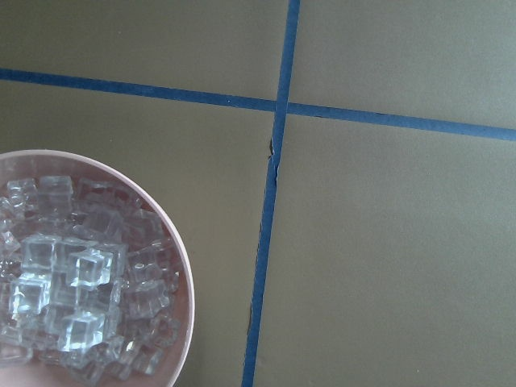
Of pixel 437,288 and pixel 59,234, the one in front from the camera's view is pixel 59,234.
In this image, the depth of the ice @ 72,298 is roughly 11.1 inches.
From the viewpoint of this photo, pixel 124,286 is 11.2 inches away.
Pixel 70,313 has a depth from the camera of 11.2 inches.
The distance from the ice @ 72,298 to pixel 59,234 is 1.9 inches.
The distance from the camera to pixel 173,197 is 13.1 inches.
